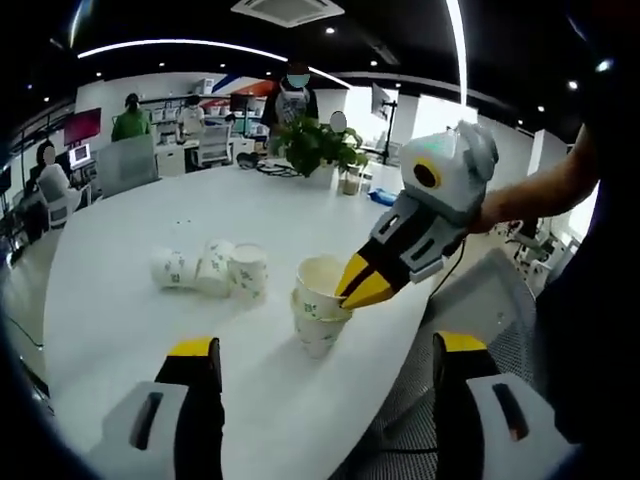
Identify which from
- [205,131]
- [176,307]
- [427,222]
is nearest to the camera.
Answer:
[427,222]

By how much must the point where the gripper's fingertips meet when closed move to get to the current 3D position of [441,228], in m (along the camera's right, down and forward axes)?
(0.108, -0.060, 0.047)

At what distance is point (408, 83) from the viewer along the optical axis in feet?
13.90

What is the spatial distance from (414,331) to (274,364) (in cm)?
22.6

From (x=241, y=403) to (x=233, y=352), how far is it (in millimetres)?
75

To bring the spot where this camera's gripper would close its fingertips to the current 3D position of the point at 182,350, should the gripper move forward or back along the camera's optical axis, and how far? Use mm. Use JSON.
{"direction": "back", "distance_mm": 51}

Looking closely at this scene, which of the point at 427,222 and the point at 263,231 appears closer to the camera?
the point at 427,222

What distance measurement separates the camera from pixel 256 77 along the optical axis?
445.2 centimetres

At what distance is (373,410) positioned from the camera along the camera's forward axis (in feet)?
0.62

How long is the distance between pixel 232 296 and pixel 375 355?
0.797 feet

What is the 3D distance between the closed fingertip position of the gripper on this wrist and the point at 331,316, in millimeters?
79

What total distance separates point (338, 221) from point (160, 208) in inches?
23.88

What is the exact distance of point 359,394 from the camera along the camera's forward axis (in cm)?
21.0

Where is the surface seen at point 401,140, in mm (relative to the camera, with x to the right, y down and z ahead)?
(2104, -2727, 5111)

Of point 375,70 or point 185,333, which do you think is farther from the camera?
point 375,70

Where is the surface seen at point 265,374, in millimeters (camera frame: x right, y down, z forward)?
(-75, 170, 219)

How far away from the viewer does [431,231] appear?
176mm

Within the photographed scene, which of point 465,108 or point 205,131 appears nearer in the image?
point 205,131

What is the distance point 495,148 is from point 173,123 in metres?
5.53

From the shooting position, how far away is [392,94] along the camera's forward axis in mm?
4765

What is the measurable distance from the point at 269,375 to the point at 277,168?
3.591 feet

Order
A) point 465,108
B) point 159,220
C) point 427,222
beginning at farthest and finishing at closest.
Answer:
point 465,108
point 159,220
point 427,222

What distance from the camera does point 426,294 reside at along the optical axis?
1.275 feet

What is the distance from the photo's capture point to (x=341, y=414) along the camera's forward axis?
0.18m

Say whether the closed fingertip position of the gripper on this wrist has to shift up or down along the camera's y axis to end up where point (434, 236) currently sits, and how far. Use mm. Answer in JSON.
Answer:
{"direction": "up", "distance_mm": 53}

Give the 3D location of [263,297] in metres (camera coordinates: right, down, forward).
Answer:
(-0.098, 0.093, 0.318)

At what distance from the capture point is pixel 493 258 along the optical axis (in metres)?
0.27
